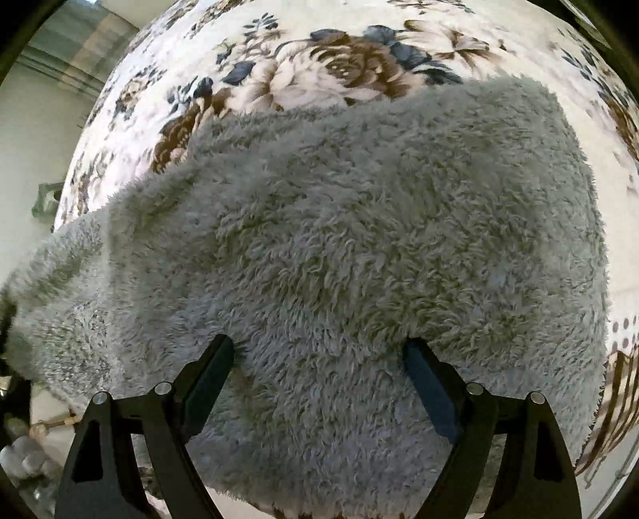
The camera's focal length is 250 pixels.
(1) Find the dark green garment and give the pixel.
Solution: dark green garment not found
(2) Can the camera see the flowered bed cover right now?
Solution: yes
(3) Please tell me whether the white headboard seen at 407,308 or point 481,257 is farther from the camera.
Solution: no white headboard in view
